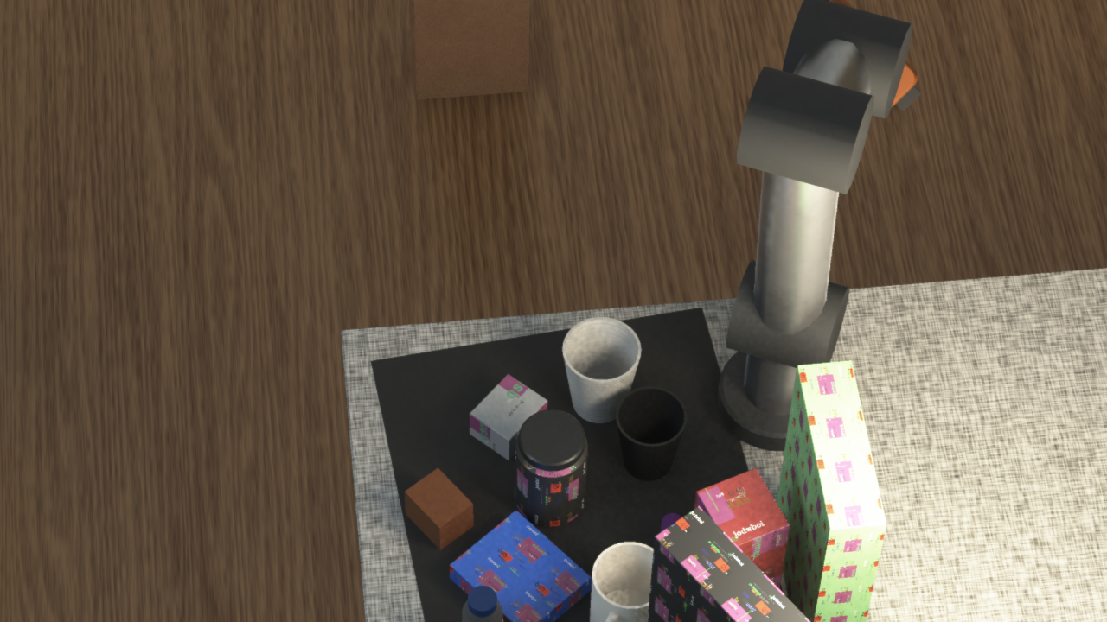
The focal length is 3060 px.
Input: Identify the one closer to the camera: the box at 829,498 or the point at 1072,139.
Output: the box at 829,498
Input: Checking: how far is the box at 829,498 from the block at 438,509?
Output: 1.6 ft
Input: I'm trying to figure out if the point at 543,497 or the point at 833,269 is closer to the camera. Which?
Output: the point at 543,497
Input: How far is the block at 438,509 from where the picture was taken?
Output: 10.7 ft
Input: Can you see whether the point at 626,458 or the point at 354,607 is farther from the camera?
Output: the point at 354,607
